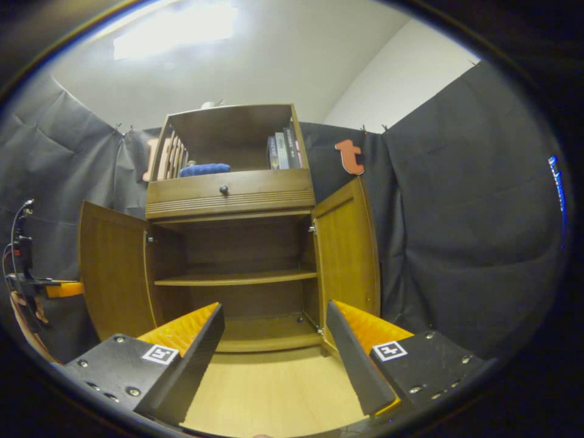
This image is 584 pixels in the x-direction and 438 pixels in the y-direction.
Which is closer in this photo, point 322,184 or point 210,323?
point 210,323

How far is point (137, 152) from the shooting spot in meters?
0.792

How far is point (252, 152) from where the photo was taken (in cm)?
103.6

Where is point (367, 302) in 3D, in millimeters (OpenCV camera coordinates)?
(150, 179, 325)

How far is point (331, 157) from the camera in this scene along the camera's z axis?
1.146 meters

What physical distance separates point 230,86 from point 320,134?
1.459 meters

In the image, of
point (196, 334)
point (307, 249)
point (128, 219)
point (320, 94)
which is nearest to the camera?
point (196, 334)

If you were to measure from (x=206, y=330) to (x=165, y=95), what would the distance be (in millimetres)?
2583

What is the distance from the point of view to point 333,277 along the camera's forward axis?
0.486 meters

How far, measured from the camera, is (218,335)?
115 mm

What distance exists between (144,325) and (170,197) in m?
0.456

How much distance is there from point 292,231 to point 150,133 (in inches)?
42.42

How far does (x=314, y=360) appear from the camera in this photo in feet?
1.660

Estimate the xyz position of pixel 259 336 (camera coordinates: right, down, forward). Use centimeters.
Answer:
(-11.6, 52.3, 62.7)

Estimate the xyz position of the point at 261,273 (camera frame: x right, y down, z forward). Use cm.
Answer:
(-12.3, 25.3, 76.1)

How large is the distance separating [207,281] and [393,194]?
47.09 inches

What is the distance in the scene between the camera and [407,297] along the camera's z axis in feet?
3.221

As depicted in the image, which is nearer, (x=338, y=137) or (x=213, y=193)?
(x=213, y=193)

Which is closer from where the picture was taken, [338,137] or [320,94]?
[338,137]

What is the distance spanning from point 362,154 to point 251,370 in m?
1.454

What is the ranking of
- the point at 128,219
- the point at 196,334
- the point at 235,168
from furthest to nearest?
the point at 235,168, the point at 128,219, the point at 196,334

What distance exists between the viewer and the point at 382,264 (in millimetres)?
1022

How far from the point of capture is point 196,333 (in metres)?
0.089
